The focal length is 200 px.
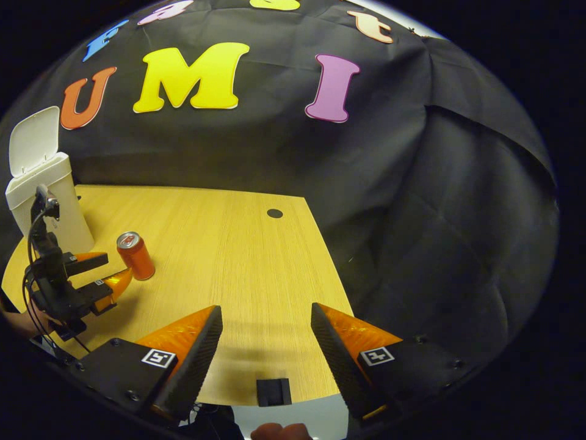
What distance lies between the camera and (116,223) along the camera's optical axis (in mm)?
422

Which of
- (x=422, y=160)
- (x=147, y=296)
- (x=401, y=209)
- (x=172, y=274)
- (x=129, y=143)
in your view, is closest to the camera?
(x=147, y=296)

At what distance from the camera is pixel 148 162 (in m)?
0.530

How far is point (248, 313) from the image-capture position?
33.6 cm

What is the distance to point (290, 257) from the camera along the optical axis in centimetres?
50.8

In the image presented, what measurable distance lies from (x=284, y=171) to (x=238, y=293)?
49.1 centimetres

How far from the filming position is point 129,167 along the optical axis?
1.687 feet

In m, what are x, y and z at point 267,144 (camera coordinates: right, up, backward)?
(-0.079, 0.284, -0.599)

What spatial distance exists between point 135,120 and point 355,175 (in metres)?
0.846

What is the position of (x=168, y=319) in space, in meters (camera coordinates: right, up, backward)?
(-0.229, -0.215, -0.268)

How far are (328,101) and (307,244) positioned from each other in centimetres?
52.6

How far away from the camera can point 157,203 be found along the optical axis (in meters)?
0.557

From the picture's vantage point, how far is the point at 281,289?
0.409 meters

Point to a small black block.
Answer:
[273, 392]

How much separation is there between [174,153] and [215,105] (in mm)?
235

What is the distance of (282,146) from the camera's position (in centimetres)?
61.5

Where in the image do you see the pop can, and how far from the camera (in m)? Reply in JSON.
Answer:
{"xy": [136, 255], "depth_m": 0.283}

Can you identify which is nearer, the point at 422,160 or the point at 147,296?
the point at 147,296

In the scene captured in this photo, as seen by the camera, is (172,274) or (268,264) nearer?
(172,274)

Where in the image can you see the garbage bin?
(69,222)
